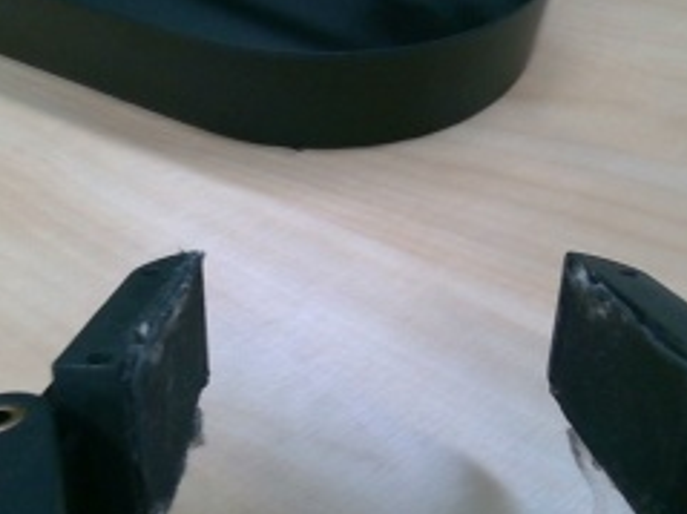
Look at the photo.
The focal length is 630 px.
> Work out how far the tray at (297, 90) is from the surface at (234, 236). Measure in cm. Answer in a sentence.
The segment joining the tray at (297, 90) and the surface at (234, 236) has a length of 4.1 centimetres.
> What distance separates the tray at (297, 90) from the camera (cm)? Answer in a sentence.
The camera is separated from the tray at (297, 90) by 15.9 centimetres.
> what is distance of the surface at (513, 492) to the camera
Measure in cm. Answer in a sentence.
In camera coordinates, the surface at (513, 492) has a depth of 11.6 centimetres.
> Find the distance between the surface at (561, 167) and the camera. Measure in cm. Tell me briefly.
The surface at (561, 167) is at a depth of 17.4 centimetres.
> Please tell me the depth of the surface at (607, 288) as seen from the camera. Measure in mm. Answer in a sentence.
In this image, the depth of the surface at (607, 288) is roughly 85 millimetres.
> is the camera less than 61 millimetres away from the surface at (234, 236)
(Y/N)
N.
